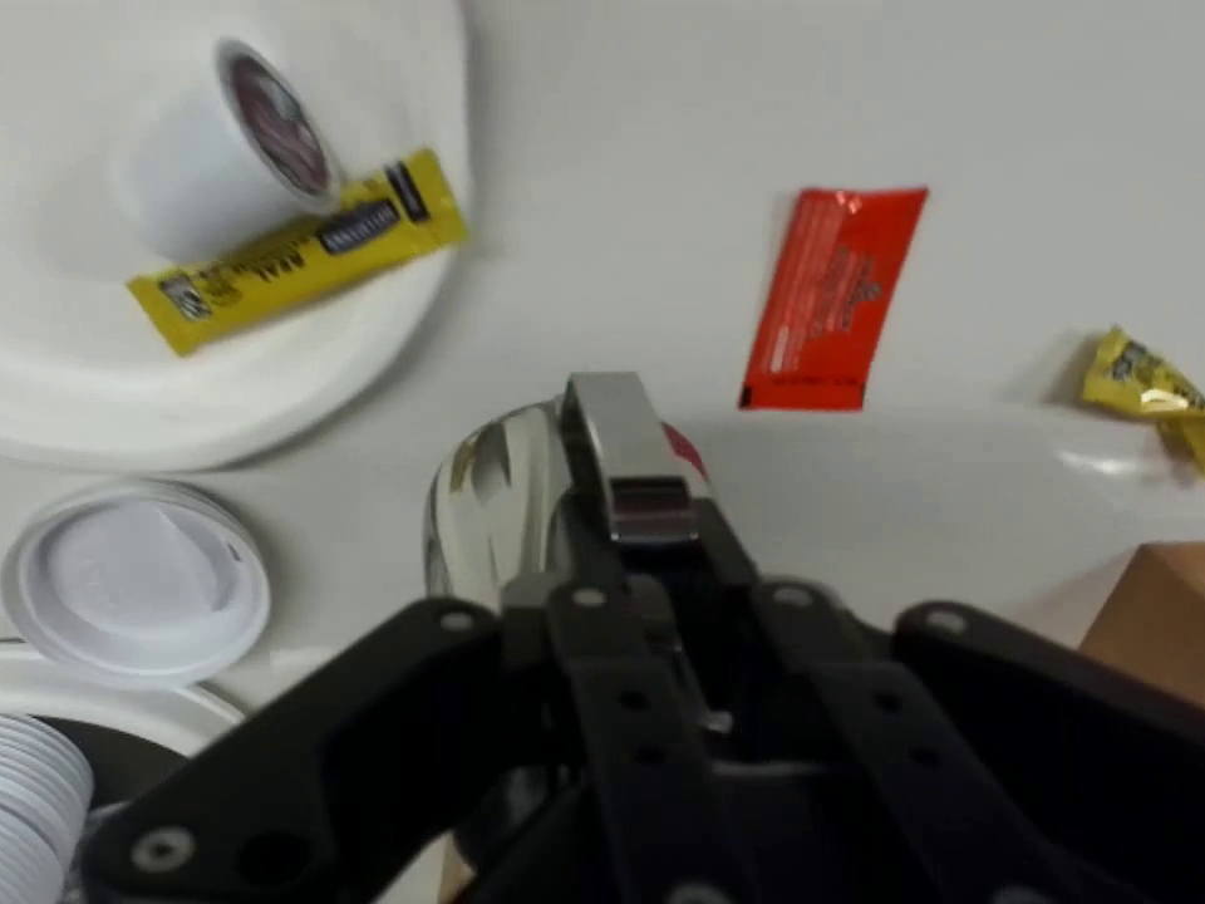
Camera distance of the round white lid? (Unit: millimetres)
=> The depth is 349 millimetres.
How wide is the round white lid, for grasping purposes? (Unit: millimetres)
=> Around 96 millimetres, I'd say.
